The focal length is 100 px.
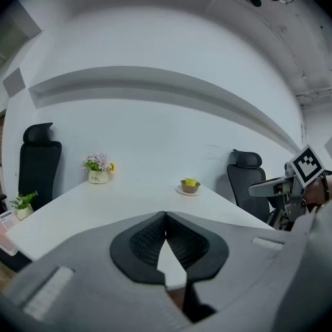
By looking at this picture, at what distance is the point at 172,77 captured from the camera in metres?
0.519

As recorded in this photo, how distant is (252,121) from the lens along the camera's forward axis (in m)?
0.830

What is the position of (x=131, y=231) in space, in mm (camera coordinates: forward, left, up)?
(63, 26, -50)

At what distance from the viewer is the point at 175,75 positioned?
49.7cm

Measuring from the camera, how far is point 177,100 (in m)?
0.646

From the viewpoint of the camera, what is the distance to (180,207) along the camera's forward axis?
1.254 feet

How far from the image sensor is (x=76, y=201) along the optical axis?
300mm

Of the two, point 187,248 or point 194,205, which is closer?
point 187,248

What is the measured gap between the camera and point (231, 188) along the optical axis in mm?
862

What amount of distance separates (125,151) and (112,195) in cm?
32.5

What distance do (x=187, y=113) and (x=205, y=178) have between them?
0.538 m

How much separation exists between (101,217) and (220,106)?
1082 mm

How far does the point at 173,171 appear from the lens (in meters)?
0.711

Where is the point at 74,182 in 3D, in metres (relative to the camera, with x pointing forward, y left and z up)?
(0.573, 0.685, -0.127)

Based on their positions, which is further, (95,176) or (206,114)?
(206,114)

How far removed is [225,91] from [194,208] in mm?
837

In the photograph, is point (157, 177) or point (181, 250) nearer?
point (181, 250)
